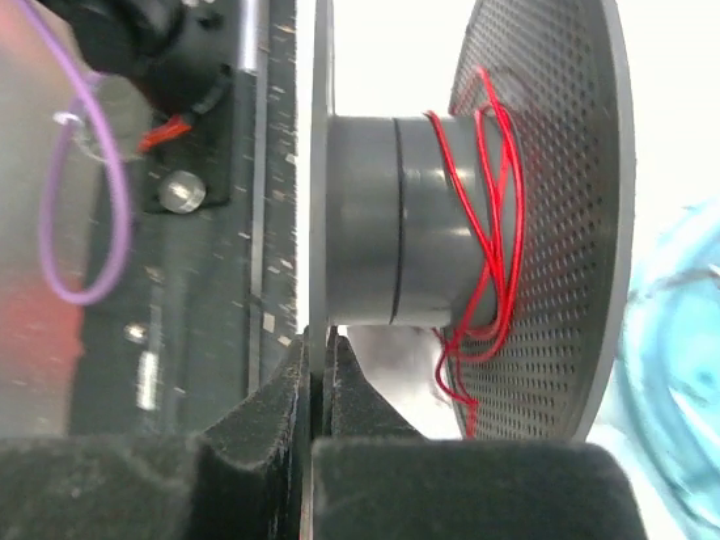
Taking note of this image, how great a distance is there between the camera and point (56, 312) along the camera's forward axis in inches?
13.93

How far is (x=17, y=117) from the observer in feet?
1.406

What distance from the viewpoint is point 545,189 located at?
5.66 inches

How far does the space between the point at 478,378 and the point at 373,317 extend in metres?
0.046

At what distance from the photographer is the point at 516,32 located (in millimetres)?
159

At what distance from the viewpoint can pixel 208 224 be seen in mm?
351

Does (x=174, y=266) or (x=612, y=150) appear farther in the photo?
(x=174, y=266)

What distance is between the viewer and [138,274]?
1.143 ft

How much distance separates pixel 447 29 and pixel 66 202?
308mm

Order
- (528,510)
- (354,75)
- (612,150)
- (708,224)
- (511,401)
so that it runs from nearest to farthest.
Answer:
(528,510), (612,150), (511,401), (708,224), (354,75)

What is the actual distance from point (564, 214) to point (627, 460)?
177 mm

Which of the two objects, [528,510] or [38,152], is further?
[38,152]

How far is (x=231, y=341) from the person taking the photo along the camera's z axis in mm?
323

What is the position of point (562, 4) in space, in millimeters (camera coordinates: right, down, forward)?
(52, -68, 133)

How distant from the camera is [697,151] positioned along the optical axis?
11.48 inches

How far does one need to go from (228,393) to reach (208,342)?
0.118 feet

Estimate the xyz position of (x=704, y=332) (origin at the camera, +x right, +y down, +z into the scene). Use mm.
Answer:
(174, 31, 261)
